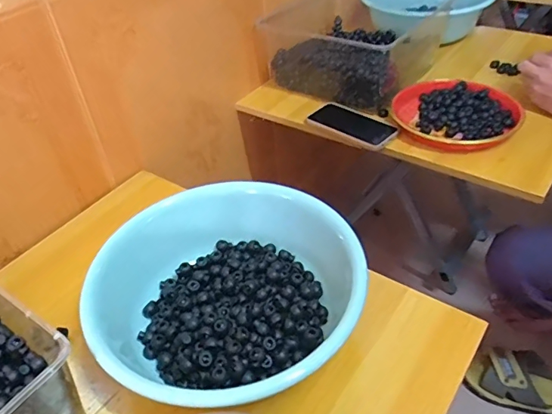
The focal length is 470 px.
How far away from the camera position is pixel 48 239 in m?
0.702

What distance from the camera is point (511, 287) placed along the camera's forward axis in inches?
30.65

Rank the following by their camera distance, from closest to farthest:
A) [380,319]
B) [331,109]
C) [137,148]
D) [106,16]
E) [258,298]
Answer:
[258,298], [380,319], [106,16], [137,148], [331,109]

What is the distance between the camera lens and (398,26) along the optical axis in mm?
1104

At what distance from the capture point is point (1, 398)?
444 millimetres

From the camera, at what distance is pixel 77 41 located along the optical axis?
663 millimetres

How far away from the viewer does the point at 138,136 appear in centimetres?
81.0

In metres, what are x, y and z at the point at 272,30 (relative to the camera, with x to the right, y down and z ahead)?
(-0.007, -0.362, 0.968)

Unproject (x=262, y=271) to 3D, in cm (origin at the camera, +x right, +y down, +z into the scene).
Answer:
(-1.7, 8.1, 59.3)

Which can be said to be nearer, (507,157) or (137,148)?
(137,148)

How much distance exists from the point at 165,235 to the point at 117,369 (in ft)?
0.685

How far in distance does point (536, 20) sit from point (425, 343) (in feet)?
5.154

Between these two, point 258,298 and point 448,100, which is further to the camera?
point 448,100

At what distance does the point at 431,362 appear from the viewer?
0.587 metres

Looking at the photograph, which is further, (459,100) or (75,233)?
(459,100)

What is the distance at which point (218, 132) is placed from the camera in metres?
0.978

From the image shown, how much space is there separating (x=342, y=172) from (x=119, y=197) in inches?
22.30

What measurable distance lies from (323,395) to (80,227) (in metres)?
0.445

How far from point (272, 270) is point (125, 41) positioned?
43.8cm

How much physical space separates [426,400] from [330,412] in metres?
0.124

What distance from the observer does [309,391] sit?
639 mm

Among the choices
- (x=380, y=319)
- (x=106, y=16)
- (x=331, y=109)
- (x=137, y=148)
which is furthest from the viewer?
(x=331, y=109)

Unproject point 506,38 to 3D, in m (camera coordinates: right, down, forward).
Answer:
(0.521, -0.382, 1.094)
